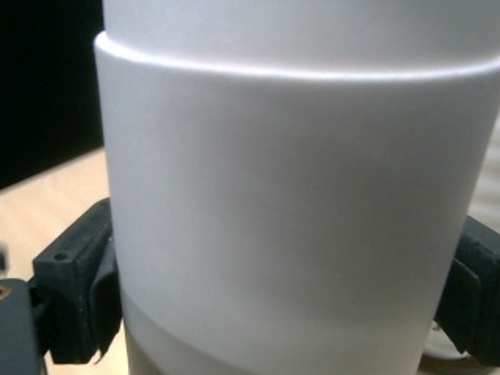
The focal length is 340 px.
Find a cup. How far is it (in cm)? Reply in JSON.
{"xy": [296, 194], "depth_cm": 4.4}
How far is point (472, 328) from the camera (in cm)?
7.0
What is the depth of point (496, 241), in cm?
7.3
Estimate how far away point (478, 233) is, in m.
0.075
